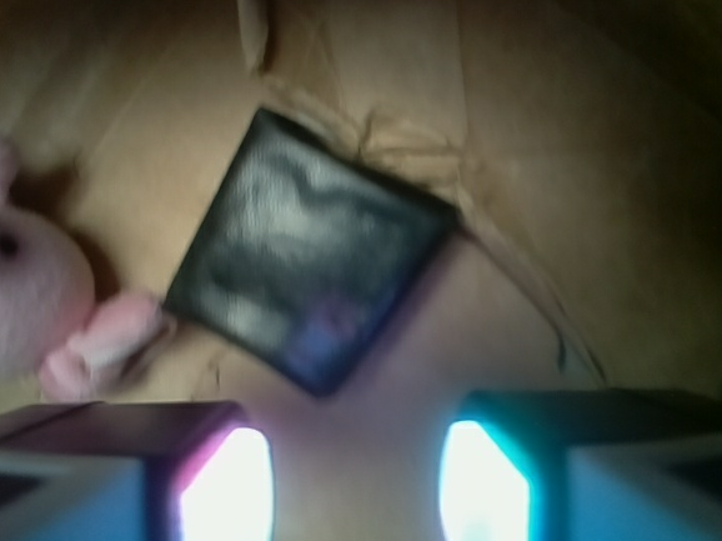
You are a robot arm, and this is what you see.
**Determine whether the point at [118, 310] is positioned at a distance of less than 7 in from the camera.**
Yes.

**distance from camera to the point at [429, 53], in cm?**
About 9.4 cm.

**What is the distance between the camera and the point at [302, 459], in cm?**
Roughly 10.1 cm.

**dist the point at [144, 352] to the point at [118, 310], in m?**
About 0.014 m.

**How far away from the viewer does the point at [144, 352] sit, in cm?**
Depth: 9.8 cm.

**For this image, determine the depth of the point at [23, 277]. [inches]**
It's 3.2 in away.

